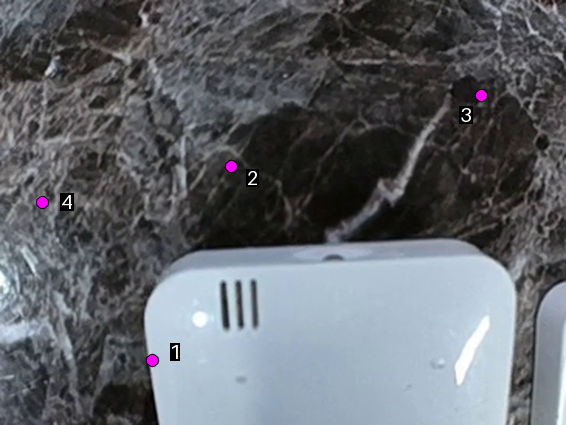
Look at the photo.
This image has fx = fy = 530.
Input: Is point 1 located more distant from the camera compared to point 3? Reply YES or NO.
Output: NO
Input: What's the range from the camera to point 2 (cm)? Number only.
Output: 8.9
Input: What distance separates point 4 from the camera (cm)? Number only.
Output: 8.4
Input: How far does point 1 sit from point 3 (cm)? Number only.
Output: 7.6
